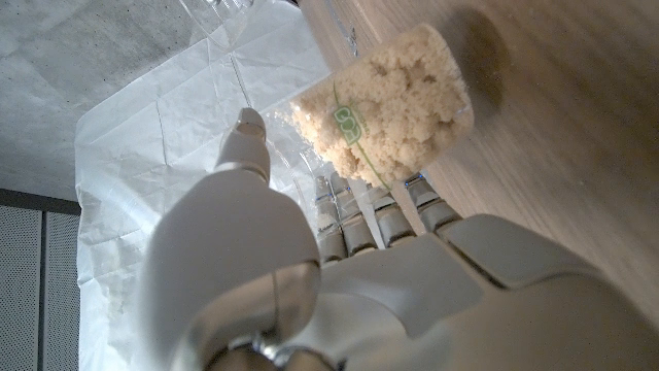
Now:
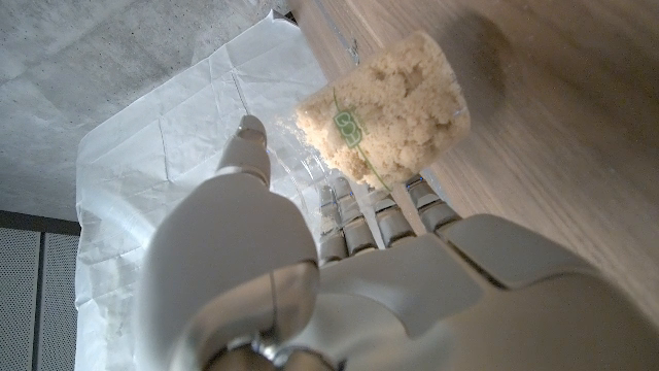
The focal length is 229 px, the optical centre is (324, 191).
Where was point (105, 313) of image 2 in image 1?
[107, 292]
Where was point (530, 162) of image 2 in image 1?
[511, 167]
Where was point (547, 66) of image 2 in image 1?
[527, 77]
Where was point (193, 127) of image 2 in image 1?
[191, 110]
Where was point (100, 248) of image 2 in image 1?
[100, 230]
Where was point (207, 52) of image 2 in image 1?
[205, 32]
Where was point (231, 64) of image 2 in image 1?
[229, 46]
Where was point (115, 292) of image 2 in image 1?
[116, 272]
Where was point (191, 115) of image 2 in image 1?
[188, 99]
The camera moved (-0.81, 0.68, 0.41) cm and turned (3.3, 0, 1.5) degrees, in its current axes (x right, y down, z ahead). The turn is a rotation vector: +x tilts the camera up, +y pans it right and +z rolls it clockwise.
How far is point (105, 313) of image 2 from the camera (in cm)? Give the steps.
Same point in image 1: (107, 292)
Lens distortion: small, but non-square pixels can throw off triangulation
Depth by eye ≈ 56.4 cm
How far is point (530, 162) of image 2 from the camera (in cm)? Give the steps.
Same point in image 1: (511, 167)
Lens distortion: small
Without the rotation = (511, 167) rotated by (-3.3, 0, -1.5) degrees = (510, 175)
Shift in x = 510 - 530 = -20 px
Pixels from centre = 510 - 324 = 186 px
Depth = (focal length × move right - pixels from centre × move ahead) / shift = (229 × (-0.81) - 186 × 0.41) / (-20) = (-185.49 - 76.26) / (-20) = -261.75 / (-20) = 13.1 cm
